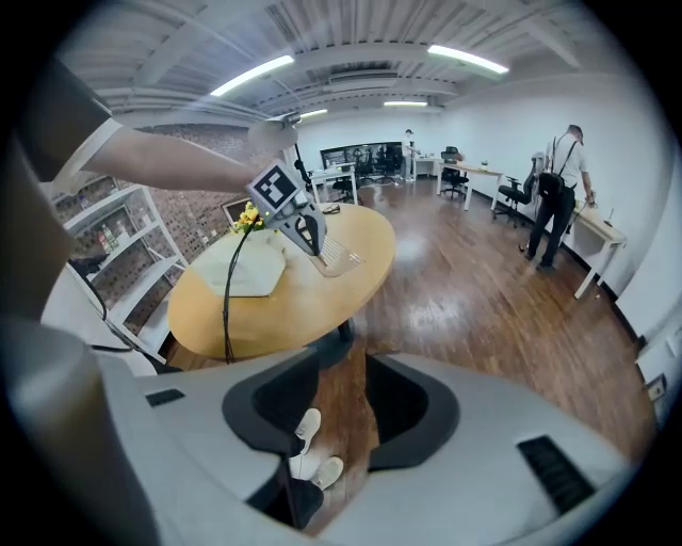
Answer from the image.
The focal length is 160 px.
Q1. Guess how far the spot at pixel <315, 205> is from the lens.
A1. The spot at pixel <315, 205> sits about 30.5 centimetres away.

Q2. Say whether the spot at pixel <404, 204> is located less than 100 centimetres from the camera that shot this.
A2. no

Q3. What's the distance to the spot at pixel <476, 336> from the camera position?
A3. Roughly 83.6 centimetres from the viewpoint.

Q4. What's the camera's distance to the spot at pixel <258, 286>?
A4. Around 34.2 centimetres.

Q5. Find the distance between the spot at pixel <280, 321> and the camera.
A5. 31.8 centimetres from the camera.

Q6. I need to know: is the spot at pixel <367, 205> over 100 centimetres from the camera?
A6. yes

